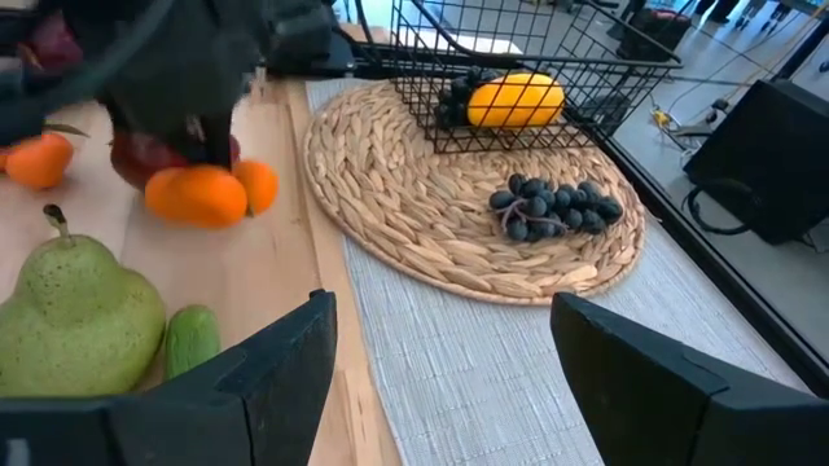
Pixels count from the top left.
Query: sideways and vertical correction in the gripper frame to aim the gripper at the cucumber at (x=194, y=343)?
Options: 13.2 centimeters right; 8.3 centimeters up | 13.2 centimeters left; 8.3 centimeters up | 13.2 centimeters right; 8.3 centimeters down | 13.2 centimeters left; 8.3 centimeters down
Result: 13.2 centimeters left; 8.3 centimeters down
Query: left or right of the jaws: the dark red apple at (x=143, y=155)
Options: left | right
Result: left
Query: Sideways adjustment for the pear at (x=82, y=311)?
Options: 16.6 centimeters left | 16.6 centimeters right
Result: 16.6 centimeters left
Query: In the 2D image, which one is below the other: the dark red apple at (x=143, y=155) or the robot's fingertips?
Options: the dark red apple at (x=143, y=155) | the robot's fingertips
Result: the robot's fingertips
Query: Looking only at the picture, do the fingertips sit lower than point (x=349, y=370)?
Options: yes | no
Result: no
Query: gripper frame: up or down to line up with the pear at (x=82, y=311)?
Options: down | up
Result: down
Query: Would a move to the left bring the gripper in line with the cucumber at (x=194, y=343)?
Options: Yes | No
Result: Yes
